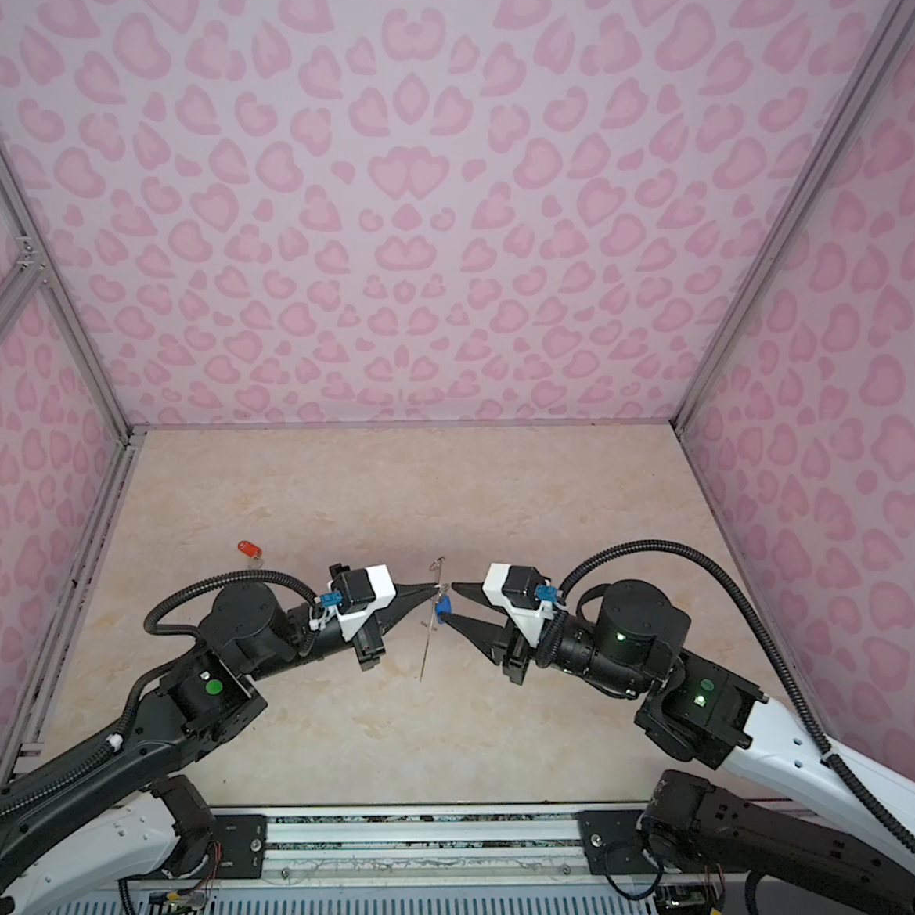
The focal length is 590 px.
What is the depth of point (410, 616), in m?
0.623
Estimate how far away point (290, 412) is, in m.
1.244
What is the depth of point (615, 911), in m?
0.705
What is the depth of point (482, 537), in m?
1.053
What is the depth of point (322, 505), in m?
1.103
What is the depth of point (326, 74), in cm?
79.0
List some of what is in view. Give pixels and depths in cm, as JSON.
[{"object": "aluminium base rail", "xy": [514, 848], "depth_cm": 76.2}, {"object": "diagonal aluminium frame bar", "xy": [25, 274], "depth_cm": 90.0}]
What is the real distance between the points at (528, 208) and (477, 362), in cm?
29.8
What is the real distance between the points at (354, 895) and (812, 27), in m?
1.233
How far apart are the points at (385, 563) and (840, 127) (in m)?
0.907
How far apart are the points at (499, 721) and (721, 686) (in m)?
0.389
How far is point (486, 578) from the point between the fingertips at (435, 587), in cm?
7.7
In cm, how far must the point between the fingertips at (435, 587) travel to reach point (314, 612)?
15.6
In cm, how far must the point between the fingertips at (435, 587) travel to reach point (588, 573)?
16.0
